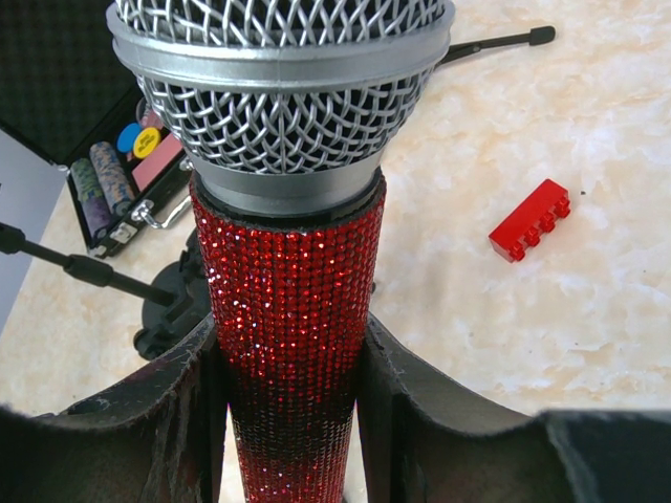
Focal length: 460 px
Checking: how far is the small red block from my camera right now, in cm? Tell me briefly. Maybe 34.8 centimeters.
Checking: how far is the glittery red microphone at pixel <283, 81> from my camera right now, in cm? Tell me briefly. Maybe 5.7 centimeters.
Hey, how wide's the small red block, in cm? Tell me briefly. Best guess: 3.1 centimeters.
